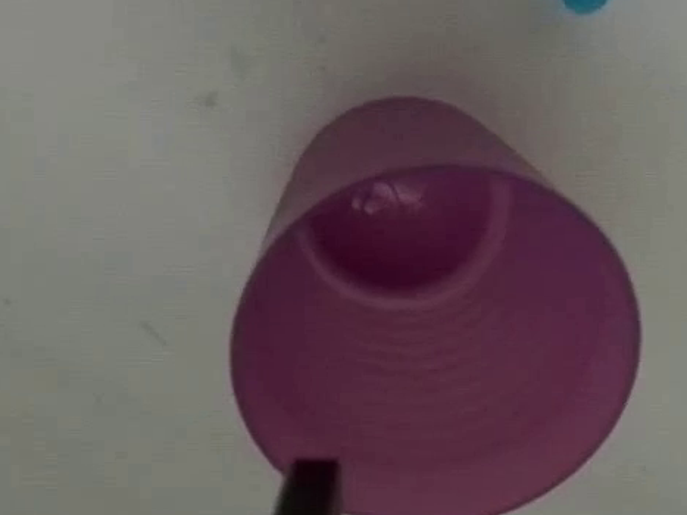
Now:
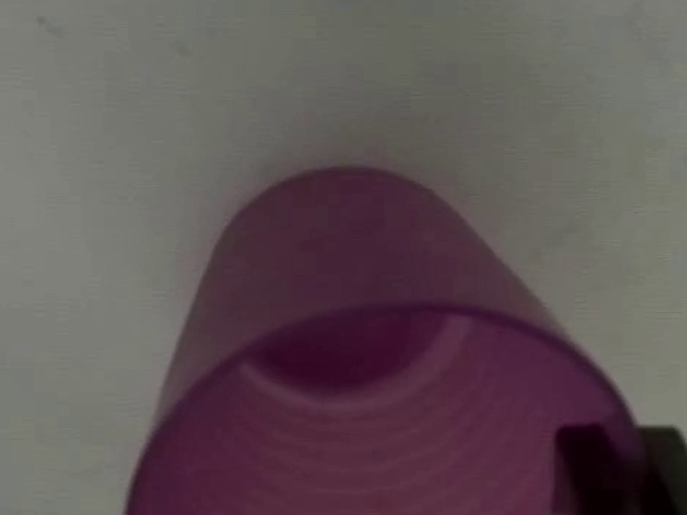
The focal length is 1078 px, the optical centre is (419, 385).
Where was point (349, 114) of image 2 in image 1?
[542, 136]
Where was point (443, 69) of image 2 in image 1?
[617, 101]
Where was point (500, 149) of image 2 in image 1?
[660, 163]
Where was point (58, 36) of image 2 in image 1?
[329, 80]
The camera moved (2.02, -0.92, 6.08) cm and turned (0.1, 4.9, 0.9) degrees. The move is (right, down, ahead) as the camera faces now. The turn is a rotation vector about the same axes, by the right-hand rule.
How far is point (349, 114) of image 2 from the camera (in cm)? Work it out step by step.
Match in image 1: (542, 136)
Lens distortion: small
Corrected for the turn = (542, 136) rotated by (-0.1, -4.9, -0.9) degrees = (445, 138)
Disparity in x = 445 - 349 = 96 px
Pixels from centre = 445 - 419 = 26 px
Depth = (focal length * move right - pixels from centre * move ahead) / disparity = (1078 * 2.02 - 26 * 6.08) / 96 = (2177.56 - 158.08) / 96 = 2019.48 / 96 = 21.0 cm
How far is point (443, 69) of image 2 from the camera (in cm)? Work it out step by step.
Match in image 1: (617, 101)
Lens distortion: small
Corrected for the turn = (617, 101) rotated by (-0.1, -4.9, -0.9) degrees = (518, 104)
Disparity in x = 518 - 443 = 75 px
Pixels from centre = 518 - 419 = 99 px
Depth = (focal length * move right - pixels from centre * move ahead) / disparity = (1078 * 2.02 - 99 * 6.08) / 75 = (2177.56 - 601.92) / 75 = 1575.64 / 75 = 21.0 cm
